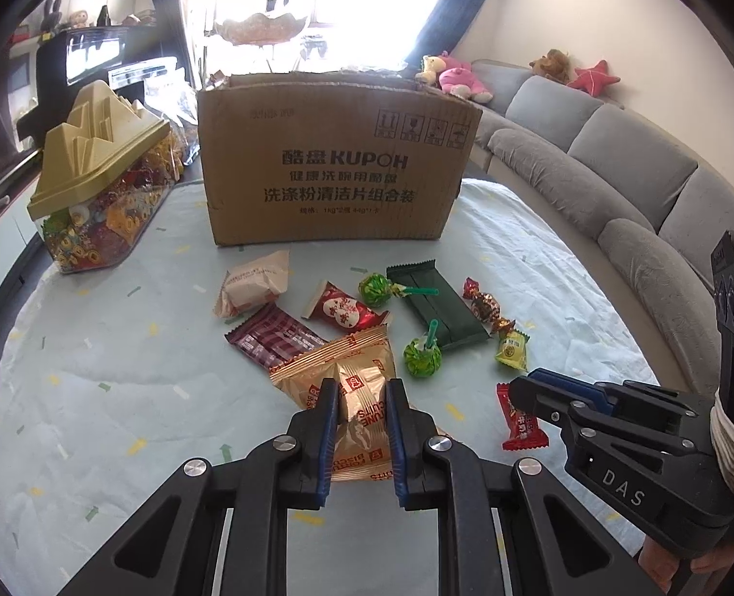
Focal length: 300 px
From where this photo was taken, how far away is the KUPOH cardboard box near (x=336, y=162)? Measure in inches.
9 inches
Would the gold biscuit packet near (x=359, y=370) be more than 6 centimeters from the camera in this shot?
yep
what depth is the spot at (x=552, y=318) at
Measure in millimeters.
252 millimeters
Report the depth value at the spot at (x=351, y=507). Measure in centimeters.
13 centimeters
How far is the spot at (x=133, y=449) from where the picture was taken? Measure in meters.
0.12 meters
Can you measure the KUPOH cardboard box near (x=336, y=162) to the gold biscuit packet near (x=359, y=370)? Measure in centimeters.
17 centimeters
